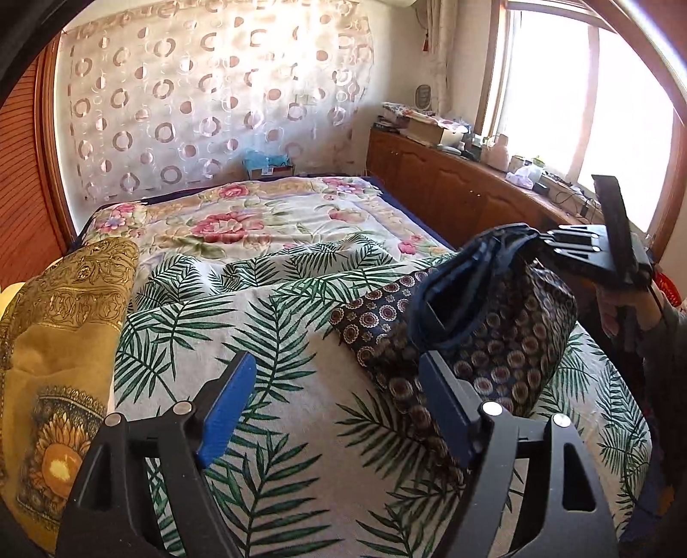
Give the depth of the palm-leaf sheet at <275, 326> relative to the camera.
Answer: 0.228 meters.
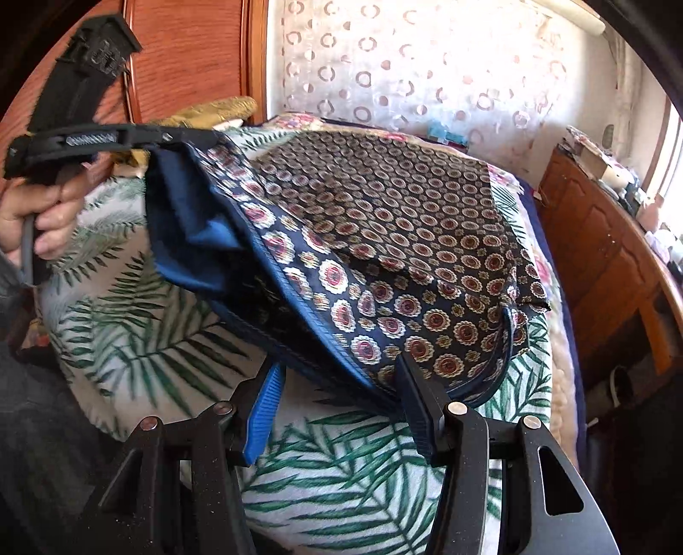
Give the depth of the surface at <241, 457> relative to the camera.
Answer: 0.061 meters.
